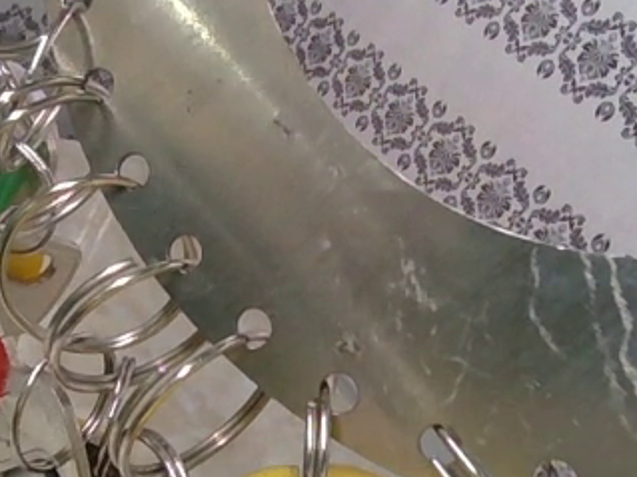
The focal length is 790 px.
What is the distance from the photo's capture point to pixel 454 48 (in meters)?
0.67

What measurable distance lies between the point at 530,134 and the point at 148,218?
0.57 m

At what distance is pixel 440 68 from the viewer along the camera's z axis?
2.217 ft

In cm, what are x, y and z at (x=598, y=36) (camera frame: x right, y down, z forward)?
(21.1, -15.2, 59.0)

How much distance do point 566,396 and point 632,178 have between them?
533 millimetres

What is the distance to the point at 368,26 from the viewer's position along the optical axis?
72.4 cm

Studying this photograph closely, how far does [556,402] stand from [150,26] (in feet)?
0.21

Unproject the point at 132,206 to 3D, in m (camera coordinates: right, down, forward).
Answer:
(-0.023, -0.004, 0.096)

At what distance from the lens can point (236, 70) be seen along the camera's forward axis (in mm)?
90

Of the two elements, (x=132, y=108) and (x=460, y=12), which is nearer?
(x=132, y=108)

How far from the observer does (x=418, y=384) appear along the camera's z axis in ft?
0.29

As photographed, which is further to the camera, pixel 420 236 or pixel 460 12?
pixel 460 12

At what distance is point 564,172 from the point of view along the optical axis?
23.87 inches

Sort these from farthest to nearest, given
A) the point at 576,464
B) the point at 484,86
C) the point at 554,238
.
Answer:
the point at 484,86 → the point at 554,238 → the point at 576,464

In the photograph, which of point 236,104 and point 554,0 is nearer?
point 236,104

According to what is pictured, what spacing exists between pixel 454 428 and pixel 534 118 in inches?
22.35

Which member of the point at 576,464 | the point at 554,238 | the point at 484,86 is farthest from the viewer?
the point at 484,86

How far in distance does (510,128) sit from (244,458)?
12.93 inches

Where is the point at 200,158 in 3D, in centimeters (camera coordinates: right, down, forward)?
(-1.4, -0.9, 9.3)

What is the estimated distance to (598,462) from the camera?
0.08 metres

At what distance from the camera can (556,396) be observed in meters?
0.09

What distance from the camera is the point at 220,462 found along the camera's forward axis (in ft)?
1.75
